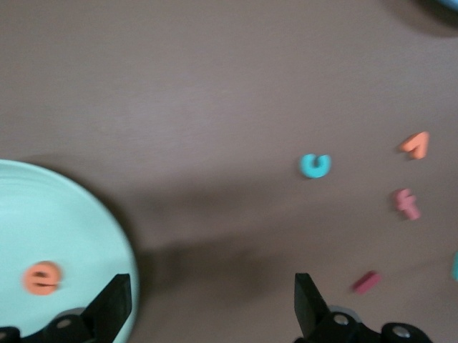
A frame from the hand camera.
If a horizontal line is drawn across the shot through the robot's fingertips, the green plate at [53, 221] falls above it.
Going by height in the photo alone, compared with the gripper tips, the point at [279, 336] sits lower.
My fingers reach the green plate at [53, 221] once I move 13.2cm to the left, 2.0cm up and 5.7cm forward.
